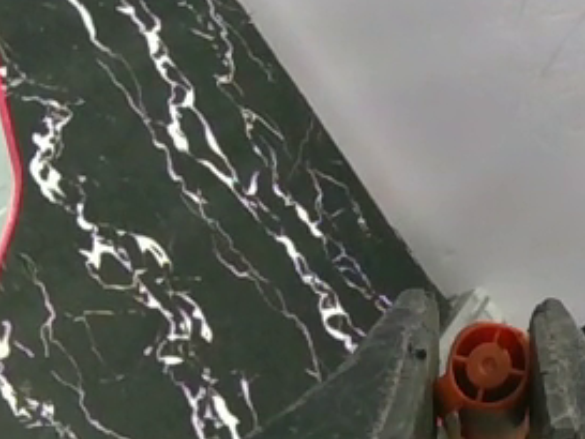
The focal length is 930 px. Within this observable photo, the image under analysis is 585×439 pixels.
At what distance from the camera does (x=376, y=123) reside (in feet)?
2.526

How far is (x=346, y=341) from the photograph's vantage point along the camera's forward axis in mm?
683

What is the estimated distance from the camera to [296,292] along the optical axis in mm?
668

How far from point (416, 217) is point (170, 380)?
11.44 inches

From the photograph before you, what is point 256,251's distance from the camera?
25.85 inches

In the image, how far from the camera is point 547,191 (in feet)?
2.357

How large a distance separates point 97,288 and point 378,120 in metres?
0.299

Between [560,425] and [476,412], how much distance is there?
40 mm

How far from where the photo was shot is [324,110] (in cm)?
76.6

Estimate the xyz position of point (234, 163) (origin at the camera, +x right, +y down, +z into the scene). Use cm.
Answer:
(-3.7, -3.9, 67.5)

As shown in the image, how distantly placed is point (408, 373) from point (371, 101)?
0.670 m

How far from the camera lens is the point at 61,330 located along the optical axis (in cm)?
53.7

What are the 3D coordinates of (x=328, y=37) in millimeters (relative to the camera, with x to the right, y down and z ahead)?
(32, -147, 760)

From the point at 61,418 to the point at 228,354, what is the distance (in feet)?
0.390

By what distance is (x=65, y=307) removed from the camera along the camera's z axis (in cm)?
54.4

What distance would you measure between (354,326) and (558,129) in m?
0.215

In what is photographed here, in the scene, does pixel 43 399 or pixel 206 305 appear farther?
pixel 206 305

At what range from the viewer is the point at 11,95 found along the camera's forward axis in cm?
57.3

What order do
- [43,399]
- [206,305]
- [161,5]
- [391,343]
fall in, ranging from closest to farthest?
[391,343] → [43,399] → [206,305] → [161,5]

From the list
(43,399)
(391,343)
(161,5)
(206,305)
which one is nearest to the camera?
(391,343)

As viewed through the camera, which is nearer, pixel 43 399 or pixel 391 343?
pixel 391 343

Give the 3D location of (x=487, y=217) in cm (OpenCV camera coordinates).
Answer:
(16.3, -0.2, 76.1)
